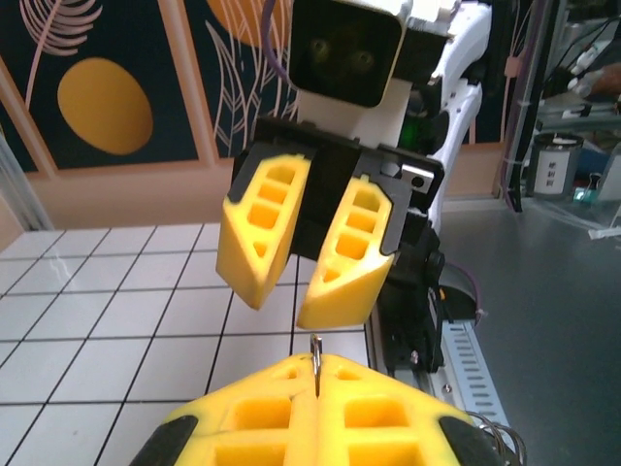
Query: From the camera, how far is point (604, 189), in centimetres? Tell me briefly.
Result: Point (604, 189) appears at a camera distance of 67.5 centimetres.
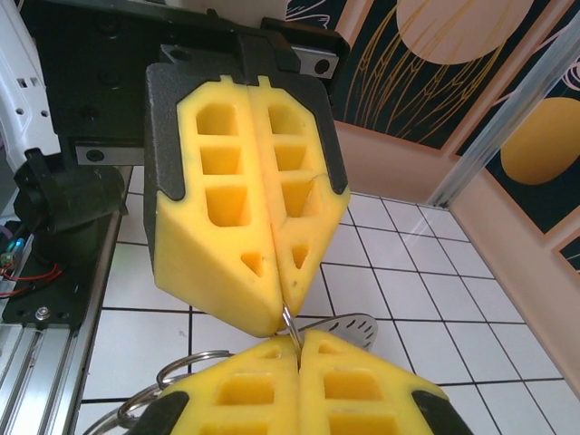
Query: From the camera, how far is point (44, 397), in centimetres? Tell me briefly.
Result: Point (44, 397) appears at a camera distance of 32.3 centimetres.
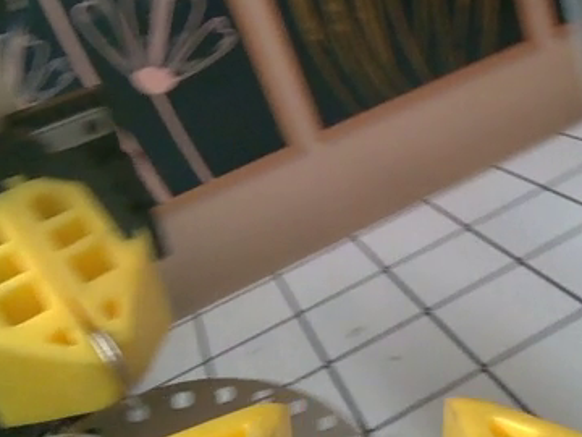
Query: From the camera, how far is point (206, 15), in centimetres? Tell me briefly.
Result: Point (206, 15) appears at a camera distance of 72.3 centimetres.
